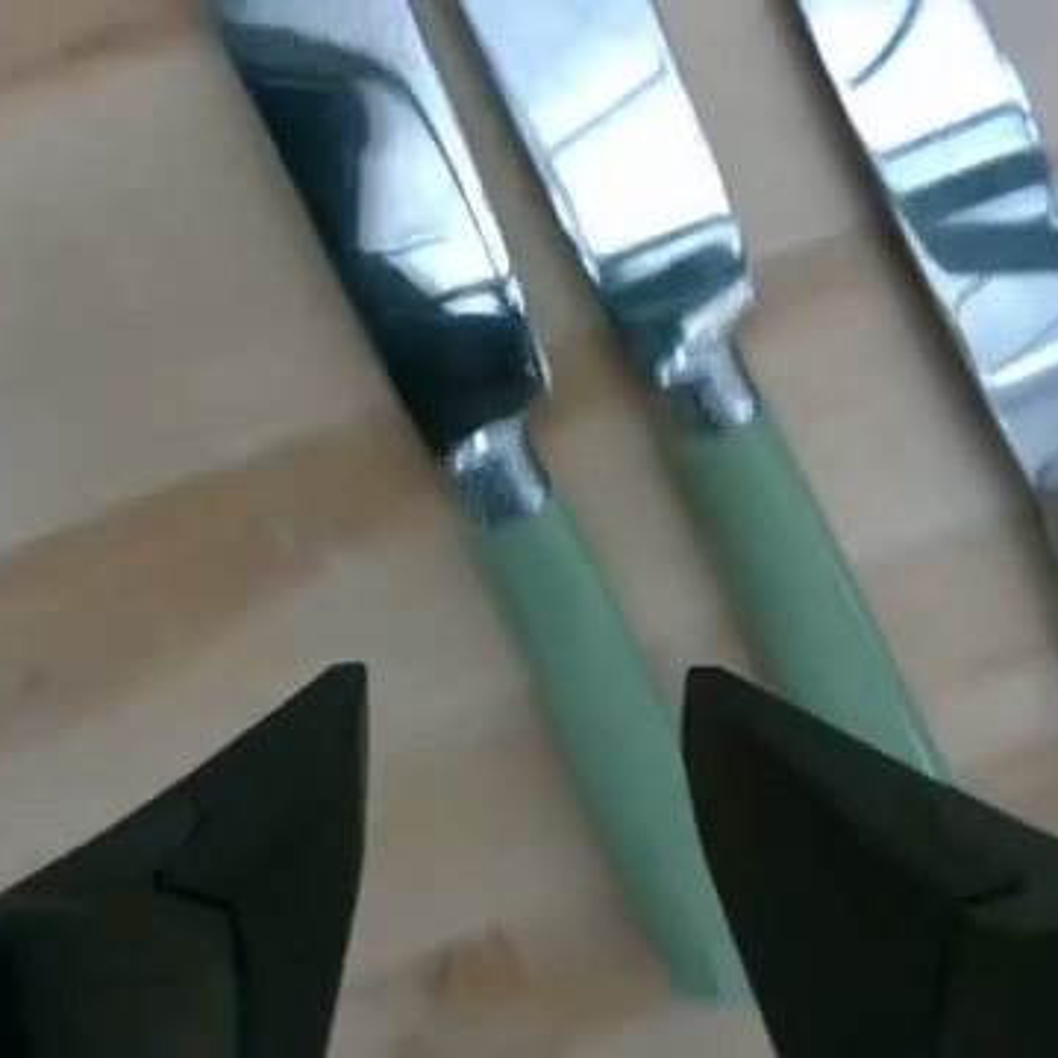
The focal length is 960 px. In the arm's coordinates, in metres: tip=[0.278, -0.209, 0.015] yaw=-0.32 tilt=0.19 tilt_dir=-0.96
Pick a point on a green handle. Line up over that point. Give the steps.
Green handle: pixel (803, 615)
Where the gripper would land: (494, 610)
Offset right in the picture ≈ 0.043 m
Offset up in the picture ≈ -0.002 m
Picture right, in the arm's axes = (cos(yaw), sin(yaw)) = (cos(-0.32), sin(-0.32)) = (0.949, -0.315)
Picture up, in the arm's axes = (-sin(yaw), cos(yaw)) = (0.315, 0.949)
Move = offset right × picture right + offset up × picture up = 0.043 × (0.949, -0.315) + (-0.002) × (0.315, 0.949) = (0.040, -0.015) m
Target = tip + move = (0.278, -0.209) + (0.040, -0.015) = (0.318, -0.224) m
Distance to move = √(0.040² + (-0.015)²) = 0.043 m
Already lined up (within 0.02 m)? 0.043 ≥ 0.02, so no
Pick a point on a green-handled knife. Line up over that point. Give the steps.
Green-handled knife: pixel (921, 74)
Where the gripper would land: (494, 610)
Offset right in the picture ≈ 0.047 m
Offset up in the picture ≈ 0.065 m
Picture right, in the arm's axes = (cos(yaw), sin(yaw)) = (cos(-0.32), sin(-0.32)) = (0.949, -0.315)
Picture up, in the arm's axes = (-sin(yaw), cos(yaw)) = (0.315, 0.949)
Move = offset right × picture right + offset up × picture up = 0.047 × (0.949, -0.315) + 0.065 × (0.315, 0.949) = (0.065, 0.047) m
Target = tip + move = (0.278, -0.209) + (0.065, 0.047) = (0.343, -0.162) m
Distance to move = √(0.065² + 0.047²) = 0.080 m
Already lined up (within 0.02 m)? 0.080 ≥ 0.02, so no
